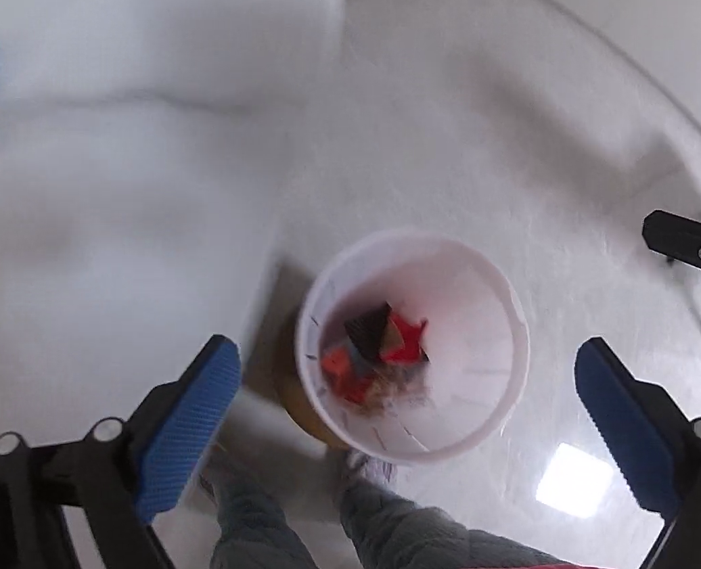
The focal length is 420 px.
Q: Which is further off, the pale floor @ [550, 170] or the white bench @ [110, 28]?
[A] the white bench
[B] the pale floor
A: B
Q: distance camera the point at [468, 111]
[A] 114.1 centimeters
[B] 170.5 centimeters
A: A
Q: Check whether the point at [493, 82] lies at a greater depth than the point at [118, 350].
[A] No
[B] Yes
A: B
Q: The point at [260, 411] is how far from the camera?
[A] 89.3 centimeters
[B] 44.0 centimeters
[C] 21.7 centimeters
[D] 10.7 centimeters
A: A
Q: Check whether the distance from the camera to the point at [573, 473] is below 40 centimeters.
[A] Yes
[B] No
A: B
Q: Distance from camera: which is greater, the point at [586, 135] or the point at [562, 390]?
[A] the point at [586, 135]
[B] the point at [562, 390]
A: A
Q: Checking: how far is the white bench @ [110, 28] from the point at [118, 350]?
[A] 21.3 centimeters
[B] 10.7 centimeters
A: A
